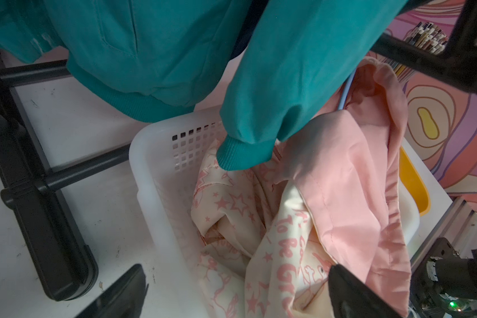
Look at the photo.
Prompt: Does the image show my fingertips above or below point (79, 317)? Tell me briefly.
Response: The fingertips appear above point (79, 317) in the image.

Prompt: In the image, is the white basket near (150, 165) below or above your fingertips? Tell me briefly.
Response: In the image, the white basket near (150, 165) is above the fingertips.

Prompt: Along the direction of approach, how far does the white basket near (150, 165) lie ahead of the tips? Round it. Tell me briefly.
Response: About 12 centimeters along the axis.

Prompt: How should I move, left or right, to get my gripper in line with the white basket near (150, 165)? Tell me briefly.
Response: Left, no doubt.

